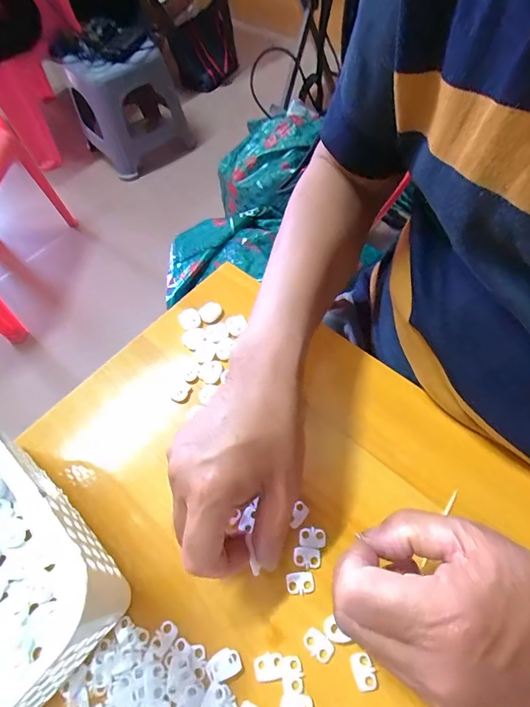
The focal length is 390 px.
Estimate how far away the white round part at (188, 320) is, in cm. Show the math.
Edge pixels: (186, 309), (193, 328)
Actual span ≈ 2.1 cm
Apparent span = √((193 − 186)² + (328 − 309)²) = 20 px
Distance = focal length × actual span ÷ apparent span = 390 × 2.1 ÷ 20 = 41.0 cm
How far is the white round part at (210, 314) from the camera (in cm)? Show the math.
Edge pixels: (198, 313), (223, 313)
Actual span ≈ 2.5 cm
Apparent span = 223 − 198 = 25 px
Distance = focal length × actual span ÷ apparent span = 390 × 2.5 ÷ 25 = 39.0 cm
